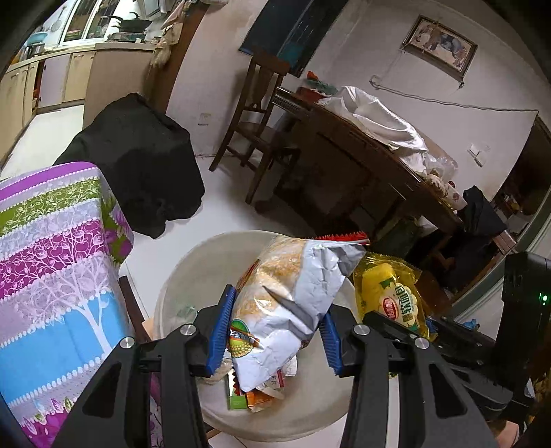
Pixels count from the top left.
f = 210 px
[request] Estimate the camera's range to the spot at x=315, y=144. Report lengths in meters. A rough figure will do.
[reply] Estimated at 0.79 m.
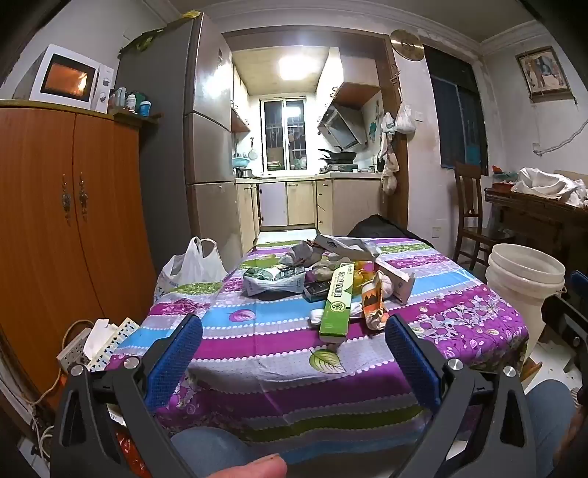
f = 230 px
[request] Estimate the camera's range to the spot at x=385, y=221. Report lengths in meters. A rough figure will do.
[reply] Estimated at 1.72 m.
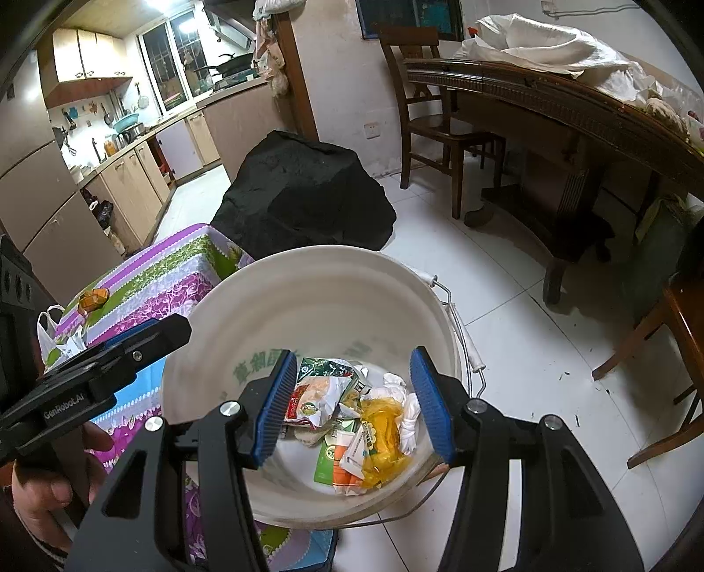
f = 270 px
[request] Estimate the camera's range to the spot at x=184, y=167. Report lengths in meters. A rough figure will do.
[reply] Estimated at 2.40 m.
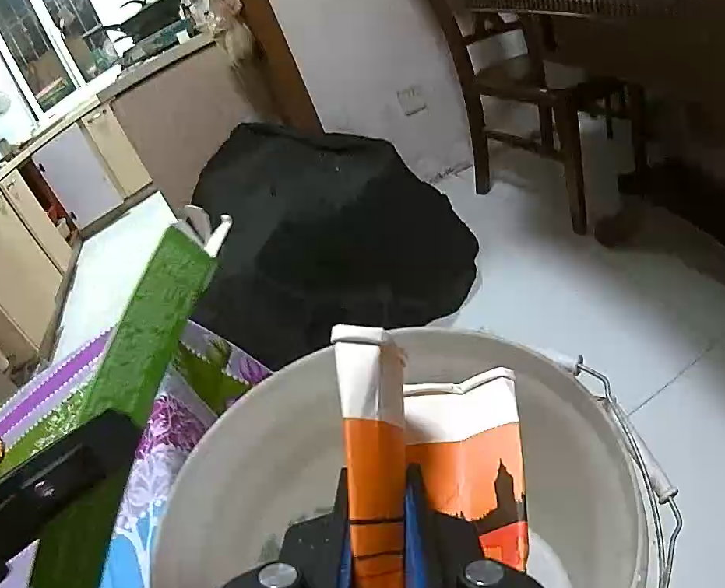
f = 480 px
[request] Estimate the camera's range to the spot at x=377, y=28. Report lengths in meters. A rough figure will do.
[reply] Estimated at 1.35 m.
